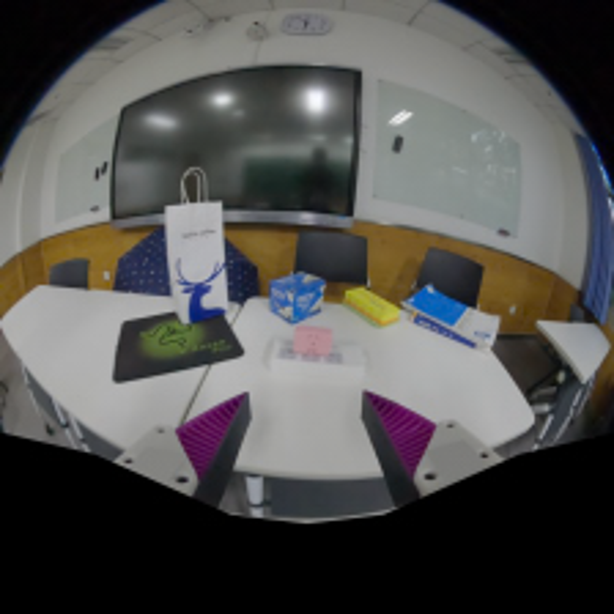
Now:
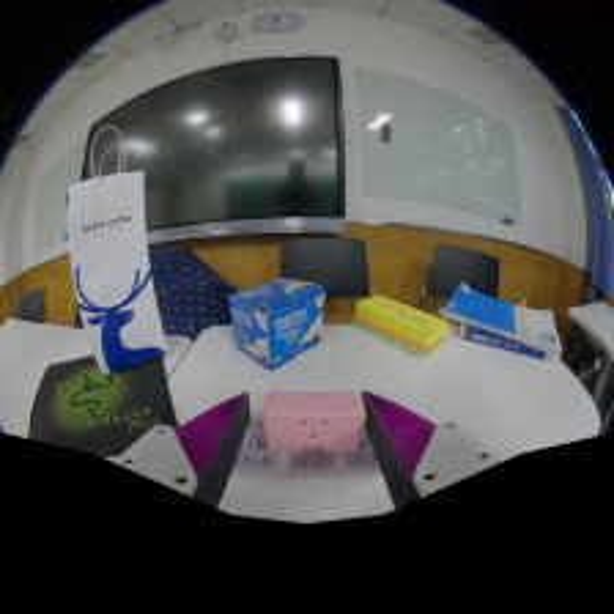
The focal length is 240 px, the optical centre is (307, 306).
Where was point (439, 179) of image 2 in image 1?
[442, 189]
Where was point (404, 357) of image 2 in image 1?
[368, 327]
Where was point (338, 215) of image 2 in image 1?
[347, 213]
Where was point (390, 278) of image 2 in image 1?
[387, 270]
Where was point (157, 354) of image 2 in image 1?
[221, 312]
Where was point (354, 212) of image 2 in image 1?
[362, 212]
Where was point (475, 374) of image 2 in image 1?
[410, 343]
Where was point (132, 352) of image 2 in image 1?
[206, 310]
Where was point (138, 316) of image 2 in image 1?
[214, 289]
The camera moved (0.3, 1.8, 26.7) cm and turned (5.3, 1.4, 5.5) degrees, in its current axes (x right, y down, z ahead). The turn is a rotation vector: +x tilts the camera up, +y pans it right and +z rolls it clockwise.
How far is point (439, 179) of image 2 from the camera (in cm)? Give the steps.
Match in image 1: (442, 189)
Lens distortion: too large to triangulate
Estimated depth ≈ 121.0 cm
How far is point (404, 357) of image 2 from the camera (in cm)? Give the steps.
Match in image 1: (368, 327)
Lens distortion: too large to triangulate
Estimated depth ≈ 33.6 cm
